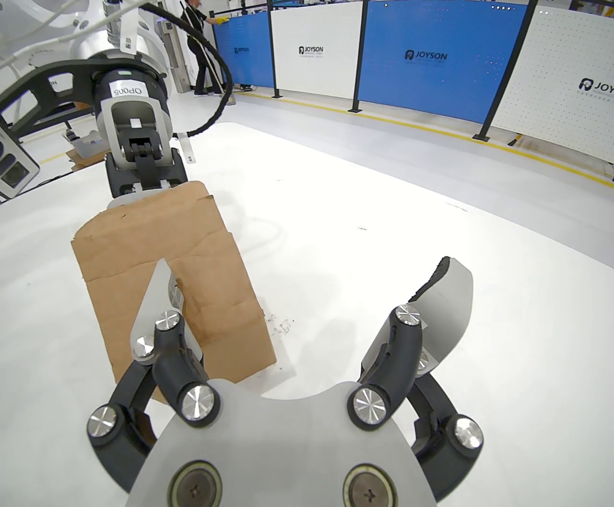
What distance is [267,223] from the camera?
1.041 ft

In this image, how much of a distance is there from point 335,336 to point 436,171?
75.89 inches

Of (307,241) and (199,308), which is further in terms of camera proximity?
(307,241)

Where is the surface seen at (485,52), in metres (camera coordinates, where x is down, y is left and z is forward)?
(-1.681, -1.664, 1.665)

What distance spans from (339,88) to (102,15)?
3.123 metres

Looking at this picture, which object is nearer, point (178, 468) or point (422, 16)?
point (178, 468)

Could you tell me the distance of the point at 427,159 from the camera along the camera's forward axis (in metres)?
1.770

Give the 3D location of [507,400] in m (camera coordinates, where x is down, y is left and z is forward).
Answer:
(0.111, -0.165, 0.154)

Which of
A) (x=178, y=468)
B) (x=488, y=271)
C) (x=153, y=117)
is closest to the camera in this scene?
(x=178, y=468)

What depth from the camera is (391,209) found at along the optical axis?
31.8 cm

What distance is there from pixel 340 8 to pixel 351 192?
9.778 ft

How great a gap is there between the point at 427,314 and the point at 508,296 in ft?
0.736

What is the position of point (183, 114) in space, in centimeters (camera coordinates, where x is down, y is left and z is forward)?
(-165.1, 128.7, 272.6)

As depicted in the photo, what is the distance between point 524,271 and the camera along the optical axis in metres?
0.229

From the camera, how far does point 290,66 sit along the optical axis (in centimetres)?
279.4

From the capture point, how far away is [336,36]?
2.281 m

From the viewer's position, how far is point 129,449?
0.060m

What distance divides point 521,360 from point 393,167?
5.918ft

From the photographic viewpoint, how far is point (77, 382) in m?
0.190

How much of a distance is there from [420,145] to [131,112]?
7.719 ft

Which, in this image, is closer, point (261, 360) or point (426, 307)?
point (426, 307)

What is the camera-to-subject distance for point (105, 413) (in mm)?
68

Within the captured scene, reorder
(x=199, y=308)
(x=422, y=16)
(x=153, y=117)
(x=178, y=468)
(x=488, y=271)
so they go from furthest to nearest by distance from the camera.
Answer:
(x=422, y=16), (x=488, y=271), (x=153, y=117), (x=199, y=308), (x=178, y=468)
